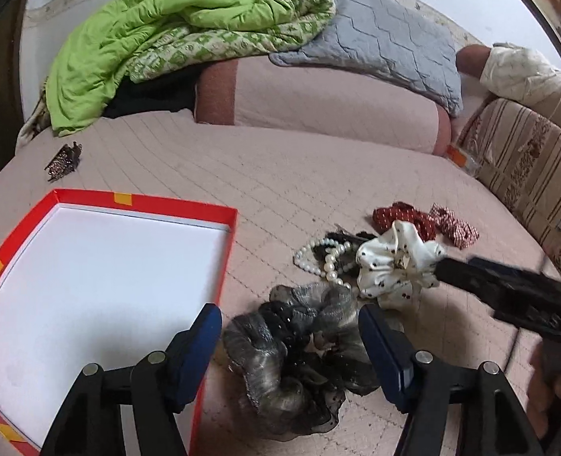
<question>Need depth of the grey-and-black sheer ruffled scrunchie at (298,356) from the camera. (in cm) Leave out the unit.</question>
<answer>12.4</answer>
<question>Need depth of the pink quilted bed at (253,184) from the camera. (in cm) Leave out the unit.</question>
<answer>33.8</answer>
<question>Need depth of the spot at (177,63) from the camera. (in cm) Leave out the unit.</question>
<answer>46.9</answer>
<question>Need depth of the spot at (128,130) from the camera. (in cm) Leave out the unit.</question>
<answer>42.8</answer>
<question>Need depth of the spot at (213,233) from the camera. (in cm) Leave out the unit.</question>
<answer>24.8</answer>
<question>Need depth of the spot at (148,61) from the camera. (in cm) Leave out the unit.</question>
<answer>45.2</answer>
